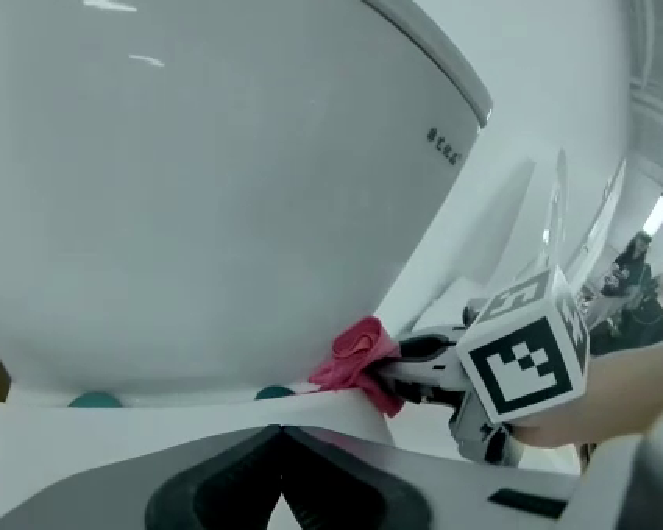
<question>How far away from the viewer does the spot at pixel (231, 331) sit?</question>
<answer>0.160 metres</answer>
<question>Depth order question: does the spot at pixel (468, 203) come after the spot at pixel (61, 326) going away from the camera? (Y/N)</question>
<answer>Y</answer>
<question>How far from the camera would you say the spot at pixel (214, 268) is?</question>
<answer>0.129 metres</answer>
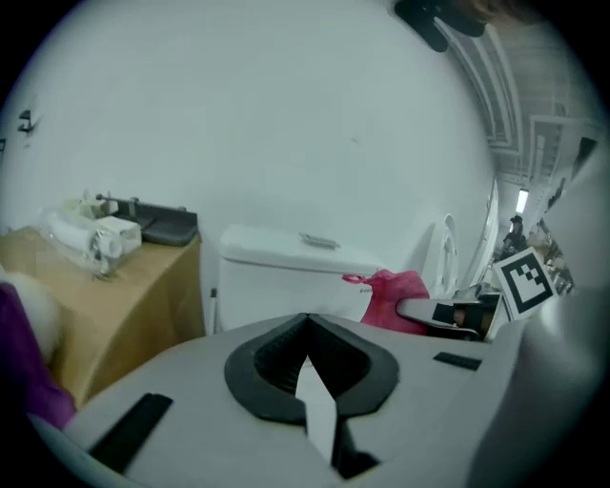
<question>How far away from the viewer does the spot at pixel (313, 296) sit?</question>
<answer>0.267 metres</answer>
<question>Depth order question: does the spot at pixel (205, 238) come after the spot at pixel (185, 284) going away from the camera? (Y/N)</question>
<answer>Y</answer>
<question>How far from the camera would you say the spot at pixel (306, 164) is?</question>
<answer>0.388 metres</answer>
